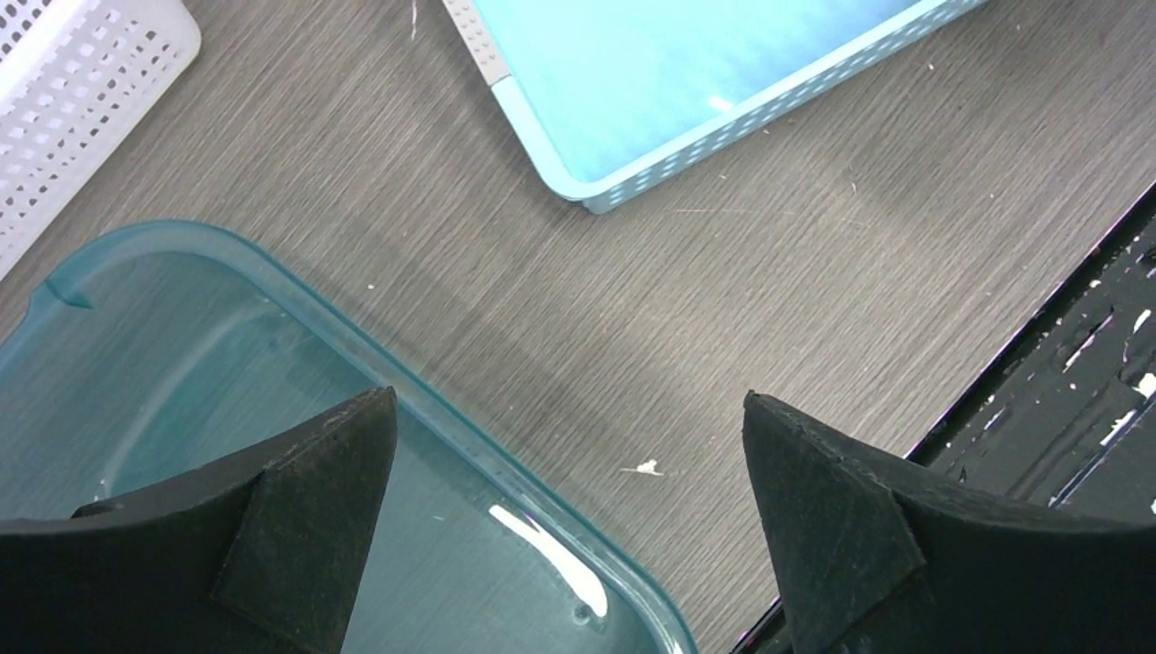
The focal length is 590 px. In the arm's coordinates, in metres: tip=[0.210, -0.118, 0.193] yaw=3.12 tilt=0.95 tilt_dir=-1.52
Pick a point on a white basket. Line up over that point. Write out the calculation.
White basket: at (94, 53)
Where the gripper would land: (603, 385)
Gap right in the picture ≈ -0.243 m
Gap up in the picture ≈ 0.160 m
Picture right, in the arm's axes = (cos(yaw), sin(yaw)) = (cos(3.12), sin(3.12)) = (-1.000, 0.022)
Picture up, in the arm's axes = (-sin(yaw), cos(yaw)) = (-0.022, -1.000)
Move = gap right × picture right + gap up × picture up = -0.243 × (-1.000, 0.022) + 0.160 × (-0.022, -1.000) = (0.239, -0.165) m
Target = tip + move = (0.210, -0.118) + (0.239, -0.165) = (0.449, -0.283) m
Distance to move = √(0.239² + (-0.165)²) = 0.290 m
Lined up before moving (within 0.02 m)? 0.290 ≥ 0.02, so no
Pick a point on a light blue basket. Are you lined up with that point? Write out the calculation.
Light blue basket: at (635, 82)
Where the gripper would land: (603, 385)
Gap right in the picture ≈ 0.018 m
Gap up in the picture ≈ 0.169 m
Picture right, in the arm's axes = (cos(yaw), sin(yaw)) = (cos(3.12), sin(3.12)) = (-1.000, 0.022)
Picture up, in the arm's axes = (-sin(yaw), cos(yaw)) = (-0.022, -1.000)
Move = gap right × picture right + gap up × picture up = 0.018 × (-1.000, 0.022) + 0.169 × (-0.022, -1.000) = (-0.022, -0.169) m
Target = tip + move = (0.210, -0.118) + (-0.022, -0.169) = (0.188, -0.287) m
Distance to move = √((-0.022)² + (-0.169)²) = 0.170 m
Lined up (within 0.02 m)? 0.170 ≥ 0.02, so no
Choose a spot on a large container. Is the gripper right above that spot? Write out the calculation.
Large container: at (179, 353)
Where the gripper would land: (603, 385)
Gap right in the picture ≈ -0.252 m
Gap up in the picture ≈ 0.018 m
Picture right, in the arm's axes = (cos(yaw), sin(yaw)) = (cos(3.12), sin(3.12)) = (-1.000, 0.022)
Picture up, in the arm's axes = (-sin(yaw), cos(yaw)) = (-0.022, -1.000)
Move = gap right × picture right + gap up × picture up = -0.252 × (-1.000, 0.022) + 0.018 × (-0.022, -1.000) = (0.252, -0.024) m
Target = tip + move = (0.210, -0.118) + (0.252, -0.024) = (0.462, -0.142) m
Distance to move = √(0.252² + (-0.024)²) = 0.253 m
Lined up (within 0.02 m)? 0.253 ≥ 0.02, so no
